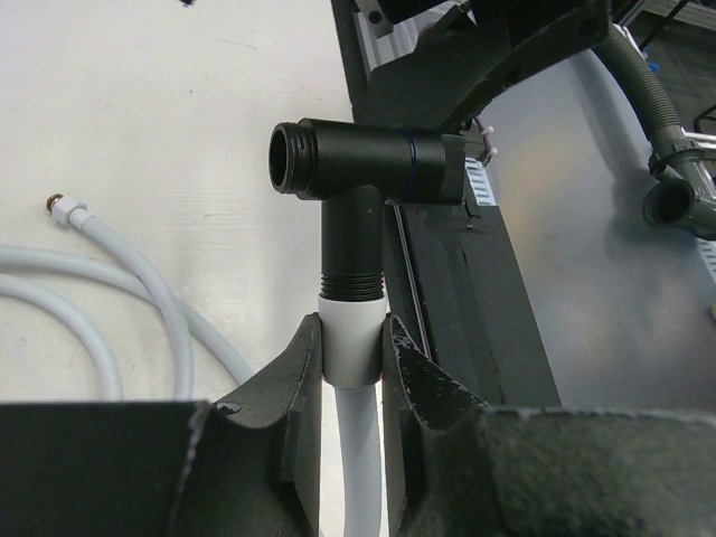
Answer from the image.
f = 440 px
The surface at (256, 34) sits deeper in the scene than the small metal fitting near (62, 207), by 17.6 centimetres.
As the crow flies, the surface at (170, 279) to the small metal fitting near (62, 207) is 10.4 centimetres.
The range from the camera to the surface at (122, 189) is 39.4 centimetres.
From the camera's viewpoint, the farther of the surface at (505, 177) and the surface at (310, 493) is the surface at (505, 177).
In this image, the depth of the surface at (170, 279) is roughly 37.4 centimetres.
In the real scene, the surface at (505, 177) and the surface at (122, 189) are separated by 44.1 centimetres, point to point.
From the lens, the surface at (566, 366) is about 46.7 centimetres away.
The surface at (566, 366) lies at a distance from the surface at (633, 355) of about 10.5 centimetres.
